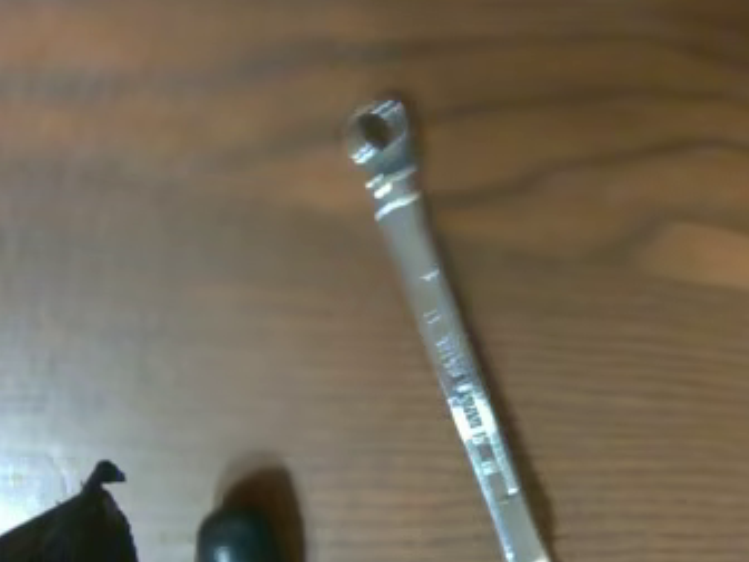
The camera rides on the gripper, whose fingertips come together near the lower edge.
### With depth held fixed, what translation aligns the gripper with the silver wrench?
left: 2.5cm / up: 2.6cm

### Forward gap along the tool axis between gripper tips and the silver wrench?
12.7cm

